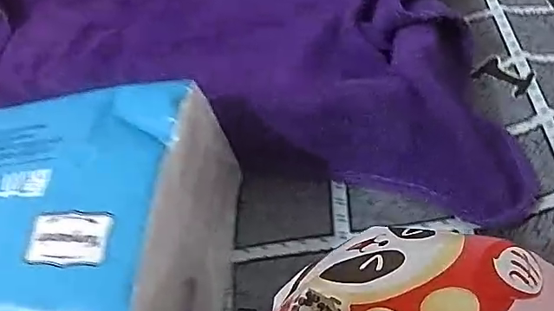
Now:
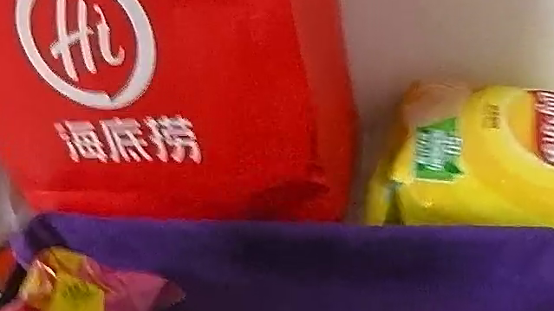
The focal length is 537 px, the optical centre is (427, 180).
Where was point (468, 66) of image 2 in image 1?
out of view
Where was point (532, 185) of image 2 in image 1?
out of view
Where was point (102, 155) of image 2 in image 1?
out of view
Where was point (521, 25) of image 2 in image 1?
out of view
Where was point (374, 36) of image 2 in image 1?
out of view
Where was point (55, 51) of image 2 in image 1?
out of view
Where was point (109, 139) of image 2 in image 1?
out of view
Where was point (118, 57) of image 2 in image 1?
out of view
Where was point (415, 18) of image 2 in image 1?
out of view
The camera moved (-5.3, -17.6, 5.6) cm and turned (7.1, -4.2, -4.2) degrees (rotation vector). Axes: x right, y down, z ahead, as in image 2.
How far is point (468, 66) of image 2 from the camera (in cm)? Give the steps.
Match in image 1: out of view, so can't triangulate
Depth ≈ 35.6 cm
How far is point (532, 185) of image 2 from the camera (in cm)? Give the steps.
Match in image 1: out of view, so can't triangulate
Depth ≈ 29.6 cm
